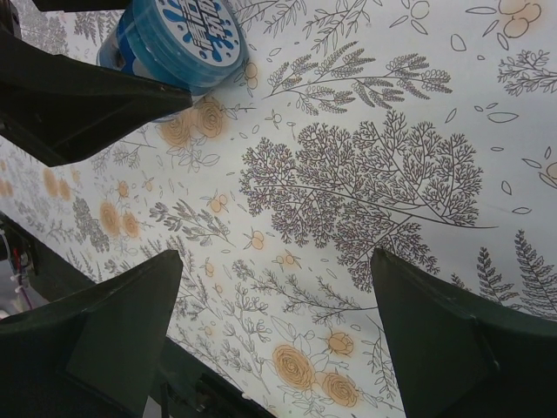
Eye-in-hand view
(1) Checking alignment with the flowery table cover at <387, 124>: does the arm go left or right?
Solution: Right.
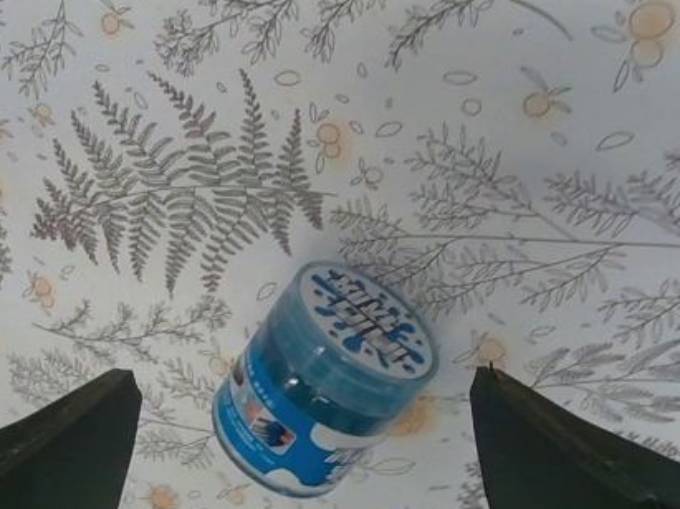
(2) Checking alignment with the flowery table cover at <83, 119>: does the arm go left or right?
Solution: Left.
